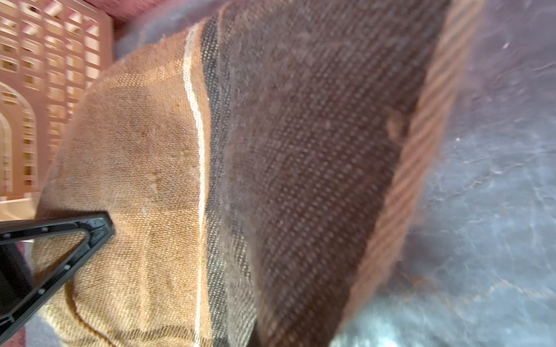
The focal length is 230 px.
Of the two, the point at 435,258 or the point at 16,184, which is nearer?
the point at 435,258

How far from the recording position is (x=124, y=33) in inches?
14.59

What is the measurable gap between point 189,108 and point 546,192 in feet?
0.770

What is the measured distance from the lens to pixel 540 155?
142mm

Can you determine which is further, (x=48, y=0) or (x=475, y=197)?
(x=48, y=0)

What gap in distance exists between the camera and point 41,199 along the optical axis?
17.9cm

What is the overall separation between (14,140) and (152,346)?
29.5cm

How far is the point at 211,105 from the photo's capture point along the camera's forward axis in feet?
0.464

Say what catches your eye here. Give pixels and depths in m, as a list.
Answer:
- scarf (173, 186): 0.164 m

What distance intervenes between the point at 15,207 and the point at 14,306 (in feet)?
0.717

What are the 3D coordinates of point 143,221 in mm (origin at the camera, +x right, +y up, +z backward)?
(-96, -32, -170)

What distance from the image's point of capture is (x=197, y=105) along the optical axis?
0.498ft

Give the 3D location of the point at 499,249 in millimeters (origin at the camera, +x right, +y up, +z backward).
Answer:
(150, -48, -151)

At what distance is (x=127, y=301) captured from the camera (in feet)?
0.550

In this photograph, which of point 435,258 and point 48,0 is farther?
point 48,0

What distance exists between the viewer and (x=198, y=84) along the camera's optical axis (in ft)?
0.487

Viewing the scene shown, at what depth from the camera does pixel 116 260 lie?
172 millimetres

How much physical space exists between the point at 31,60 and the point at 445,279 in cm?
49.3
